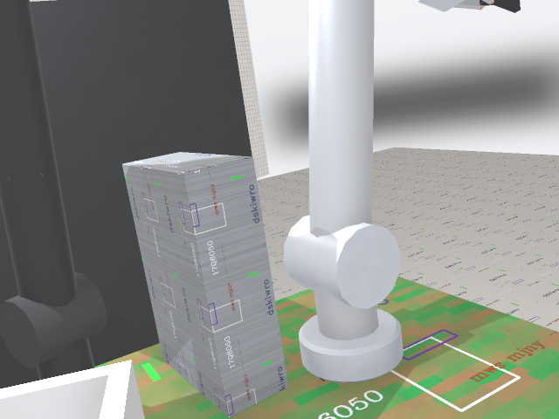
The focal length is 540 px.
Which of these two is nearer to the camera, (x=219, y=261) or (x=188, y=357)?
(x=219, y=261)

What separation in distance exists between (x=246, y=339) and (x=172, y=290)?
92 millimetres

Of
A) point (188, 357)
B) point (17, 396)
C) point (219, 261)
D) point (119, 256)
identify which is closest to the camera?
point (17, 396)

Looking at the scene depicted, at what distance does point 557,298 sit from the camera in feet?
6.852

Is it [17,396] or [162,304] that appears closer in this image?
[17,396]

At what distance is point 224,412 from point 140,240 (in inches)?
7.72

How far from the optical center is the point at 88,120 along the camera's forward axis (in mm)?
912

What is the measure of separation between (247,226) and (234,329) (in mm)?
91

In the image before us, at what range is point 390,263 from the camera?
19.95 inches

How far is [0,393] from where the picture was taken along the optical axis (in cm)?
33.6

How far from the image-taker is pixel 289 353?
57.9cm

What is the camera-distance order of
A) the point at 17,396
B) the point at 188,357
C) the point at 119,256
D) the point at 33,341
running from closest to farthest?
the point at 17,396 < the point at 33,341 < the point at 188,357 < the point at 119,256

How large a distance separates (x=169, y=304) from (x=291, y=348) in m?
0.144

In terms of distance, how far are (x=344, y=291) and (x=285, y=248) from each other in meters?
0.087

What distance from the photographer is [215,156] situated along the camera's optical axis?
50.0 cm

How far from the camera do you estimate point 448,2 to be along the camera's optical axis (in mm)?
638

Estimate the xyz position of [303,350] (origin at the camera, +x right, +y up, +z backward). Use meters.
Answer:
(0.024, -0.139, -0.531)

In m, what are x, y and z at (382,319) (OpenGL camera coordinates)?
(0.104, -0.112, -0.547)

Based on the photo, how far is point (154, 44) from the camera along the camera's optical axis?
0.950 meters

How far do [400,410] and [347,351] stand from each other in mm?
70

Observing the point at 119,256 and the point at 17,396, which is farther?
the point at 119,256

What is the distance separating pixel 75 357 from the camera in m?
0.432

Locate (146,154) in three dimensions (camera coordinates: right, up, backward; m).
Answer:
(-0.239, 0.098, -0.969)
